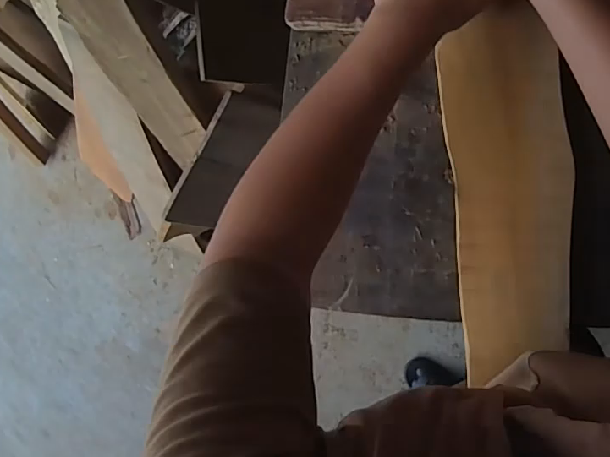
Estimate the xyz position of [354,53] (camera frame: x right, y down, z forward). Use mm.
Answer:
(31, -119, 340)

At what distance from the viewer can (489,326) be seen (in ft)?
1.532

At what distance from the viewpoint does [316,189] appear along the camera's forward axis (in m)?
0.325

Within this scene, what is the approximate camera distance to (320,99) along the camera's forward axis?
0.332 meters

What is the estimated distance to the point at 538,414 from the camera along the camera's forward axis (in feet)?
0.728

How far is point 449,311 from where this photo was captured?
1.601 ft

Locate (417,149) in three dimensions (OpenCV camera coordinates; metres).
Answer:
(0.104, -0.073, 0.468)

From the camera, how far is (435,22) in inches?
13.26

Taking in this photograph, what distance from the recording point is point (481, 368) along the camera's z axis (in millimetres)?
477

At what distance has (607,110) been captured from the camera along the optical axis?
0.303 m

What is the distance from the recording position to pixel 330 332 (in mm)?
1343

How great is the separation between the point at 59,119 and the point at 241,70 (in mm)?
864

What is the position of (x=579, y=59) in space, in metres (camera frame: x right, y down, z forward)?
(0.186, -0.114, 0.306)

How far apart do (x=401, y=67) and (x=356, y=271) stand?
0.224 meters
